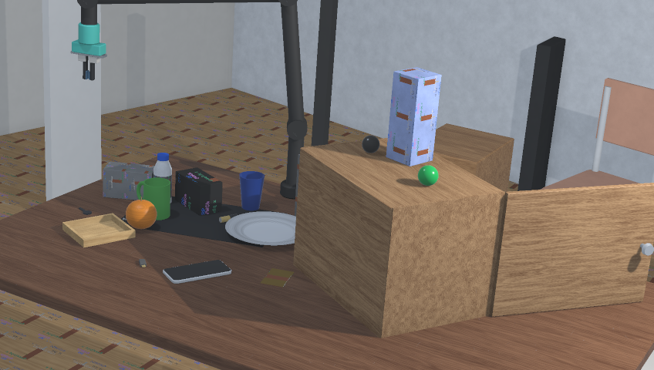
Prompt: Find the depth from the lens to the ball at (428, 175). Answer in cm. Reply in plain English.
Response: Relative to the camera, the ball at (428, 175) sits at a depth of 232 cm.

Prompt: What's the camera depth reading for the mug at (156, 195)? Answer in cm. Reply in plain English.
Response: In this image, the depth of the mug at (156, 195) is roughly 279 cm.

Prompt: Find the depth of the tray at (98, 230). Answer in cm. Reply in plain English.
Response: Measured from the camera, the tray at (98, 230) is 273 cm away.

